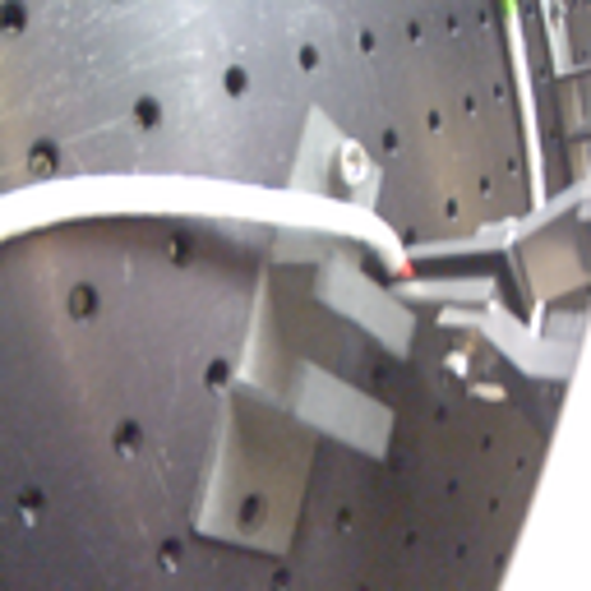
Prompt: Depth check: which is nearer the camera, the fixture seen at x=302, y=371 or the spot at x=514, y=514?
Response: The fixture seen at x=302, y=371.

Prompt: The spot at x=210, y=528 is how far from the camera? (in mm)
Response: ~109 millimeters.

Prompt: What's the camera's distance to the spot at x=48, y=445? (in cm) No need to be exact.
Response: ~9 centimeters.

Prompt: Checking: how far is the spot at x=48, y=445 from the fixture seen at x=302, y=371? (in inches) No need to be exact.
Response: ~2 inches.

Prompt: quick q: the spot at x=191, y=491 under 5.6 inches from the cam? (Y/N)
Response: Y.

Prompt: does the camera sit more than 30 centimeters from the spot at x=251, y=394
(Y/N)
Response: N.

